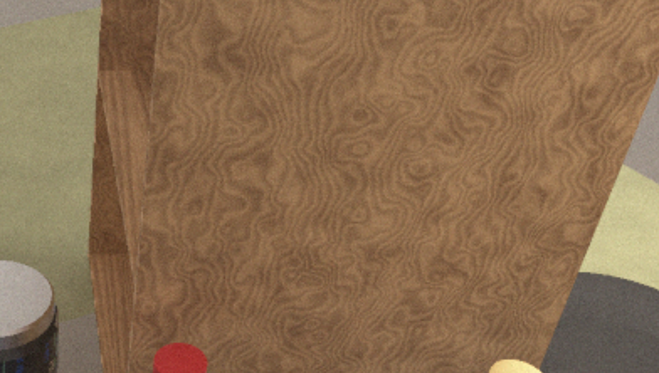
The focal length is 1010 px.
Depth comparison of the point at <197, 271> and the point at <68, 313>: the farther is the point at <68, 313>.
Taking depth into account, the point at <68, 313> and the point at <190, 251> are 29.0 centimetres apart.
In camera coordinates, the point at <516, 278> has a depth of 64.0 centimetres.
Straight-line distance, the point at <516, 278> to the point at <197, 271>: 20.6 centimetres.
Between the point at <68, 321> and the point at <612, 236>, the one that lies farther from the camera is the point at <612, 236>.
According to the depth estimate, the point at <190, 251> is 55.8 centimetres from the camera.
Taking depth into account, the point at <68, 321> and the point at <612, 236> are 56.0 centimetres apart.
